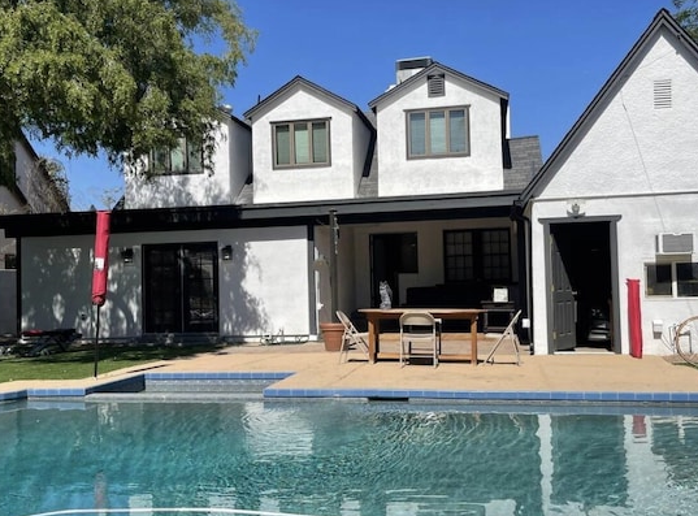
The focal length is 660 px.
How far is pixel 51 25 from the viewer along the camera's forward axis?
9.81 meters

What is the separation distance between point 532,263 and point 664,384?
4134mm

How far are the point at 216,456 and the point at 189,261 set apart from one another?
393 inches

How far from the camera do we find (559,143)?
9819 mm

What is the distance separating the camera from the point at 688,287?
8971 mm

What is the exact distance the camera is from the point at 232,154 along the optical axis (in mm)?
15946

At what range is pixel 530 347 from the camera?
38.0ft

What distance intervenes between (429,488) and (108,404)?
5.12m

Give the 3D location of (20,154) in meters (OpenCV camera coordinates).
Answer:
(-11.63, -3.68, 23.10)

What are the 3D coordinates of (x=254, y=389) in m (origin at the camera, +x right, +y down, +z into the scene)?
(-1.36, 1.88, 9.39)

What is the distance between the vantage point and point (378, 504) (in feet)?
15.7

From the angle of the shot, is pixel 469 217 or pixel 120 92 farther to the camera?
pixel 469 217

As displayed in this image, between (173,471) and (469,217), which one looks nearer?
(173,471)

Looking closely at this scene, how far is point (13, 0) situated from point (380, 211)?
7.86m

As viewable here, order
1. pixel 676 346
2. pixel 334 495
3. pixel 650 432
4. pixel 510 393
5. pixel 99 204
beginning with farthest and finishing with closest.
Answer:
1. pixel 99 204
2. pixel 676 346
3. pixel 510 393
4. pixel 650 432
5. pixel 334 495

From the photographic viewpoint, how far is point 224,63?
13.6 meters

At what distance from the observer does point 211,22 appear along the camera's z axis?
1441 centimetres

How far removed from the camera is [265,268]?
49.9 feet

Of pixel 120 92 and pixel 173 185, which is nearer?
pixel 120 92

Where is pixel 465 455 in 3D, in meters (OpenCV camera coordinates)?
(1.05, 1.78, 5.90)

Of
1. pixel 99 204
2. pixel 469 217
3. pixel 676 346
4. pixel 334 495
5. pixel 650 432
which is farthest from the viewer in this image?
pixel 99 204

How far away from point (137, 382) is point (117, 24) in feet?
20.4

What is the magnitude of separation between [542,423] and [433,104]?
937 cm
